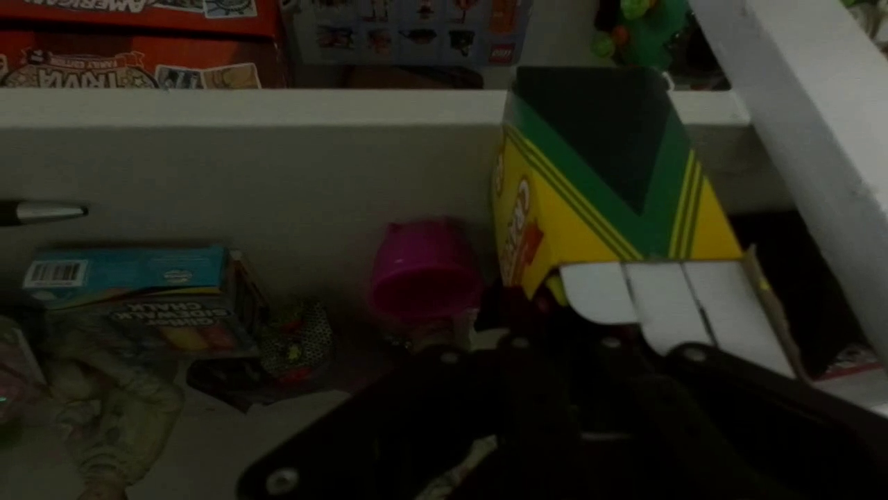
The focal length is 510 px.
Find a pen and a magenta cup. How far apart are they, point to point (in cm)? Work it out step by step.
Pen: pixel (19, 212), depth ≈ 21.1 cm
Magenta cup: pixel (427, 283), depth ≈ 27.2 cm
Offset across the image ≈ 16.9 cm
Depth offset = 27.2 − 21.1 = 6.1 cm
Straight-line distance = √(offset across the image² + depth offset²) = √(16.9² + 6.1²) = 18.0 cm
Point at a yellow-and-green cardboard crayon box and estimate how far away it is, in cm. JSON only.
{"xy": [605, 196], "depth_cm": 15.8}
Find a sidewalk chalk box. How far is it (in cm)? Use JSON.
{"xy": [168, 303], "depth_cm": 24.3}
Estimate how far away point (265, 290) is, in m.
0.296
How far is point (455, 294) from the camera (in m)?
0.272
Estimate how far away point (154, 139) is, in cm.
19.3
